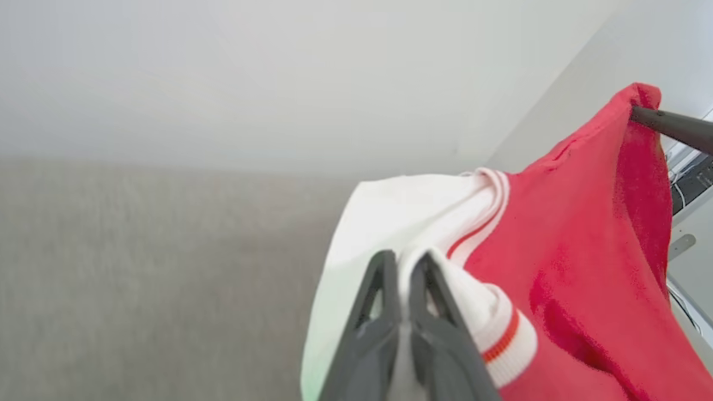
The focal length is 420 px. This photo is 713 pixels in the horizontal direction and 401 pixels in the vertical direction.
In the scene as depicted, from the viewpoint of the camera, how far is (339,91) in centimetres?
43.5

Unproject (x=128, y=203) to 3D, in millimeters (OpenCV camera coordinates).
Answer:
(-129, 2, 255)

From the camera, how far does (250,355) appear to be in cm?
21.6

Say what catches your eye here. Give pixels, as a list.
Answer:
- garment [586, 263]

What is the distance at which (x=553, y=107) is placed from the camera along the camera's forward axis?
2.044 ft

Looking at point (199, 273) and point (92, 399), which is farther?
point (199, 273)

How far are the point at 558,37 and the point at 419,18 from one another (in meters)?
0.220

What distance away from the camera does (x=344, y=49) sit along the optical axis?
0.402 meters

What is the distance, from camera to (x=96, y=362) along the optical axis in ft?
0.616

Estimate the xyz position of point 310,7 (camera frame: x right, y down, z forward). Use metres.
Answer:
(-0.038, -0.161, 0.360)

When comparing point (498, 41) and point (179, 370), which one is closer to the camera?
point (179, 370)

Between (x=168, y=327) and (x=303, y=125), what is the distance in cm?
27.7

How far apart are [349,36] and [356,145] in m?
0.139

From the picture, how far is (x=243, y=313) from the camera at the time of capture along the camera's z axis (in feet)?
0.758

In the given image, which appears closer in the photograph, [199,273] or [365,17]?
[199,273]

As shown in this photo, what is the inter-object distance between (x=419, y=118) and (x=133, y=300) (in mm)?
381

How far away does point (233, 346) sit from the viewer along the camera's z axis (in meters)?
0.216

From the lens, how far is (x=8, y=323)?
7.31 inches
